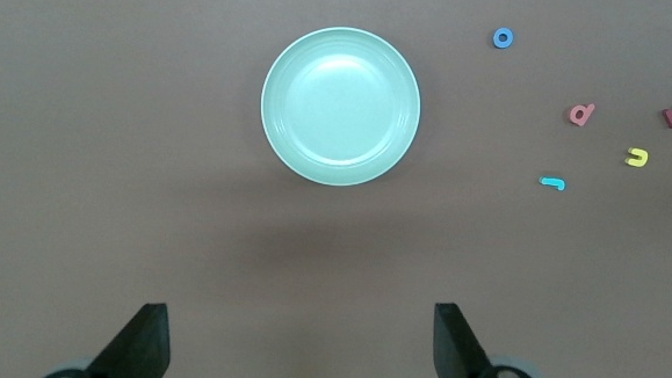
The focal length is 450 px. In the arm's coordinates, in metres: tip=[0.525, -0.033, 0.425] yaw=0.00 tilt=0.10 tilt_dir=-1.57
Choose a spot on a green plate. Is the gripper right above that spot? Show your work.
Green plate: at (341, 96)
Where the gripper would land: (322, 128)
Gap right in the image ≈ 0.025 m
Gap up in the image ≈ 0.041 m
Image right, in the arm's axes = (cos(yaw), sin(yaw)) = (cos(0.00), sin(0.00)) = (1.000, 0.000)
Image up, in the arm's axes = (-sin(yaw), cos(yaw)) = (0.000, 1.000)
Move = gap right · image right + gap up · image up = 0.025 · (1.000, 0.000) + 0.041 · (0.000, 1.000) = (0.025, 0.041) m
Goal = tip + move = (0.525, -0.033) + (0.025, 0.041) = (0.550, 0.008) m
Distance to move = √(0.025² + 0.041²) = 0.048 m
Lined up (within 0.02 m)? 0.048 ≥ 0.02, so no
